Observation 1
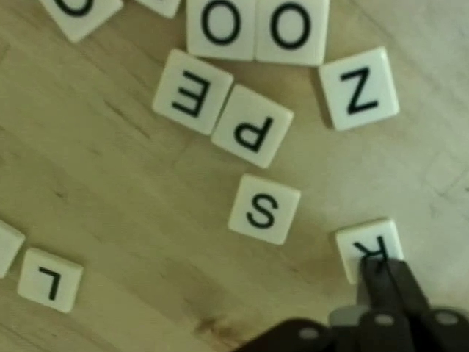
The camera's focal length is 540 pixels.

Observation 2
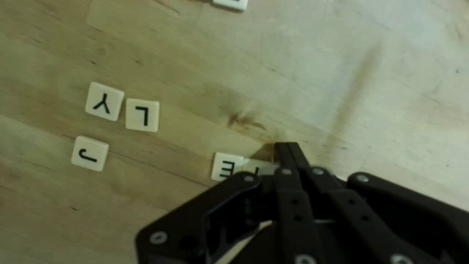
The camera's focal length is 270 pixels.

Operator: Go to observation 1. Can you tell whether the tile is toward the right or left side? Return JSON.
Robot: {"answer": "right"}
